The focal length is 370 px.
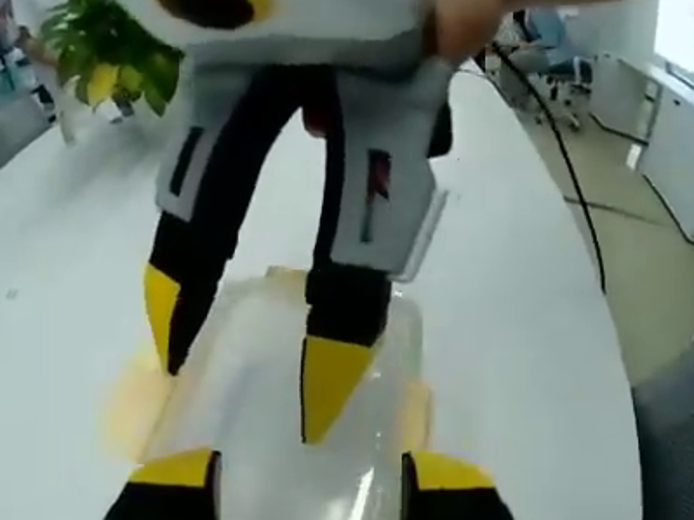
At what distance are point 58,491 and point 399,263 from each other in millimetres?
264

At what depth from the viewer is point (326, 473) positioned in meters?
0.18

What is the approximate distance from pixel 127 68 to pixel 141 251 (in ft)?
0.88

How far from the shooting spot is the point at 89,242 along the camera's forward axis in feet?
1.14

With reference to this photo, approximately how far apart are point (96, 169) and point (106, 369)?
16.44 inches

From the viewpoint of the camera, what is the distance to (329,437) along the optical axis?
7.89 inches

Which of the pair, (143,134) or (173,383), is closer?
(173,383)

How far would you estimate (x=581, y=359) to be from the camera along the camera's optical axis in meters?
0.23

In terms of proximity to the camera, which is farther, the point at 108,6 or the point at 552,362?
the point at 108,6

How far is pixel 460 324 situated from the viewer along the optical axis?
259 mm

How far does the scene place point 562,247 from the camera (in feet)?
1.05

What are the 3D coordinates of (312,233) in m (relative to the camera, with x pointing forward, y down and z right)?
(0.337, -0.024, -0.032)

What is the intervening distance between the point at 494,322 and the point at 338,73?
8.73 inches

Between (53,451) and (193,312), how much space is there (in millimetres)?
193

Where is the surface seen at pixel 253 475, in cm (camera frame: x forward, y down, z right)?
(18.1, 12.4, -5.2)

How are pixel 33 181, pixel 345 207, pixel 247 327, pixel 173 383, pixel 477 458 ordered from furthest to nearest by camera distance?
pixel 33 181, pixel 247 327, pixel 173 383, pixel 477 458, pixel 345 207

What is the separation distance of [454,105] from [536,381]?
1.721 ft

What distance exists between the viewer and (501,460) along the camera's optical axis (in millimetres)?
184

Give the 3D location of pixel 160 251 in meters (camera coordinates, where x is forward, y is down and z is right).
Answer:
(0.126, -0.004, -0.069)

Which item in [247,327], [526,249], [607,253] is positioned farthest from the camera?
[607,253]

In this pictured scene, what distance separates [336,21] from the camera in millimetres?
67

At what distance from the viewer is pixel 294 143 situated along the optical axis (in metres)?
0.48

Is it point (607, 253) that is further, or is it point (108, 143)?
point (607, 253)
